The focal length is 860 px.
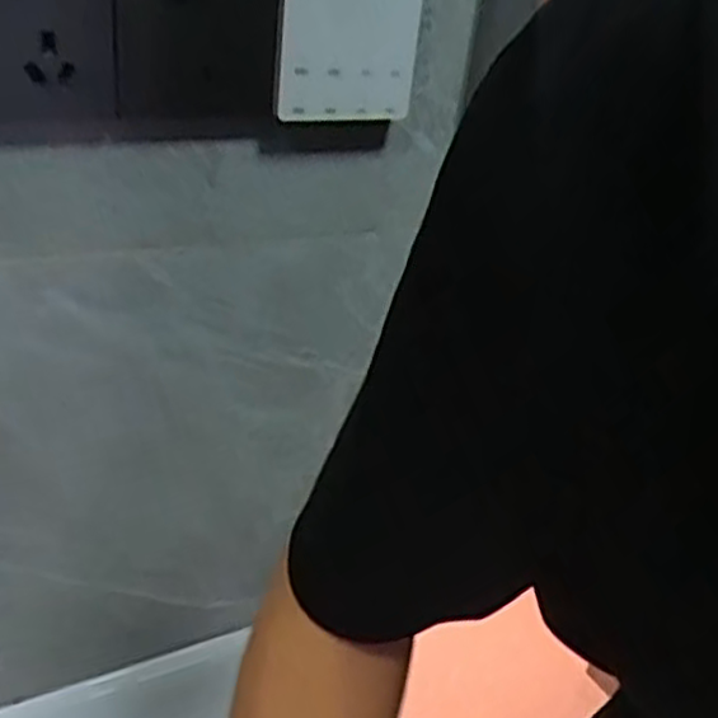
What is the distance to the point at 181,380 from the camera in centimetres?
54.7

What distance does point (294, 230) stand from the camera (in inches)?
20.87

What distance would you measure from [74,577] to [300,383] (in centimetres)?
19.6

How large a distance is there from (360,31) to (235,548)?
1.214 feet

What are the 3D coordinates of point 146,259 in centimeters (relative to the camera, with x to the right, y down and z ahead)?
(-12.2, -5.7, 49.8)

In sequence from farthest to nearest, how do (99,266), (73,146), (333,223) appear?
(333,223) → (99,266) → (73,146)

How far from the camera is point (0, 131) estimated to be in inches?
16.38

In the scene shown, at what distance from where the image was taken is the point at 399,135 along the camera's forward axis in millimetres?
540

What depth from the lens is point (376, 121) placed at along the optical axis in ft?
1.71

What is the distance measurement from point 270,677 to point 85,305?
9.04 inches

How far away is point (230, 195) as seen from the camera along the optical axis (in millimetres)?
497

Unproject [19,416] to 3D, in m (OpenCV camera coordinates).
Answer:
(-0.196, 0.033, 0.505)

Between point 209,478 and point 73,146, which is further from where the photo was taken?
point 209,478

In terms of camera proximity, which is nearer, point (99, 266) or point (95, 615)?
point (99, 266)

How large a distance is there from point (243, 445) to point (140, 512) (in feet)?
0.26

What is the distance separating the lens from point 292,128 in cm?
48.5

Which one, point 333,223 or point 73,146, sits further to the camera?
point 333,223

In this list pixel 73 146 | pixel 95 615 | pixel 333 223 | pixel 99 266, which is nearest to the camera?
pixel 73 146

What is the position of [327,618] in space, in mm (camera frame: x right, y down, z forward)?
(-14, 117, 385)

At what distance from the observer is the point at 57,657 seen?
23.50 inches

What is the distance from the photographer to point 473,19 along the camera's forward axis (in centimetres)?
52.8

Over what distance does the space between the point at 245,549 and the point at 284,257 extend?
0.24 meters

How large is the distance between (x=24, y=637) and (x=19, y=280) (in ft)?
0.83
